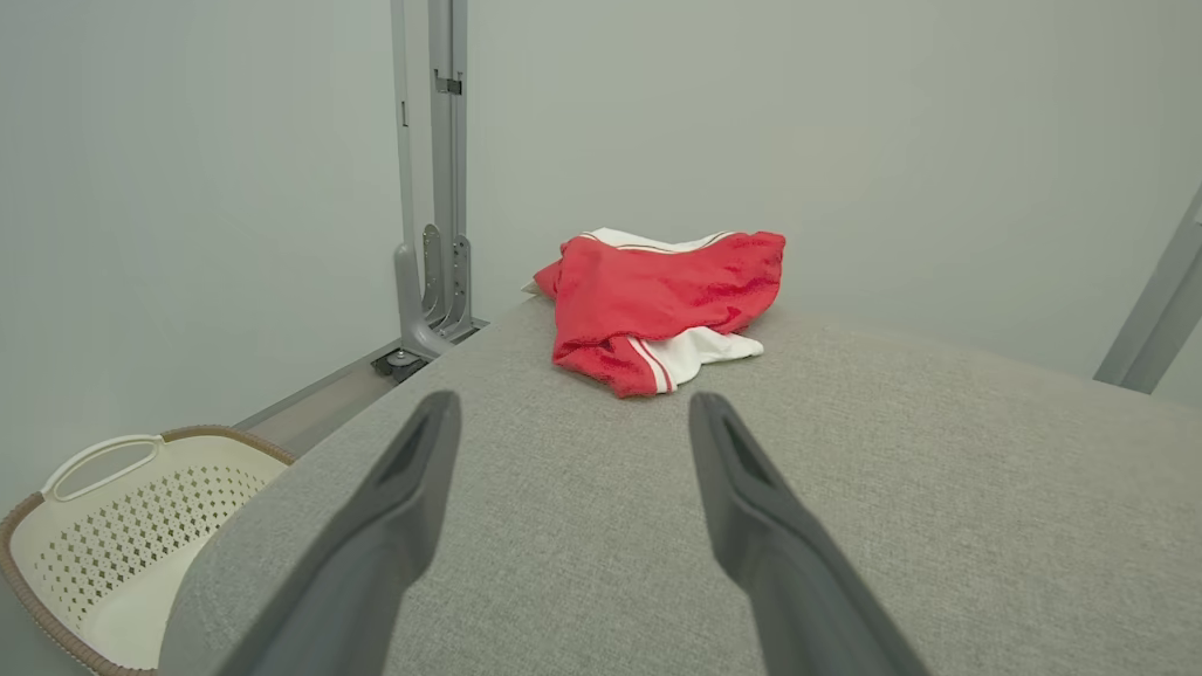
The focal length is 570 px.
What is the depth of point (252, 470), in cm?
59.9
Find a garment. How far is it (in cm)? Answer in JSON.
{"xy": [654, 299], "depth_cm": 39.7}
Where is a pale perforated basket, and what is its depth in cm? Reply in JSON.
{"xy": [97, 545], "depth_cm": 52.0}
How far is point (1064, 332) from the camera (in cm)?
64.0
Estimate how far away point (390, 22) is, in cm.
70.6
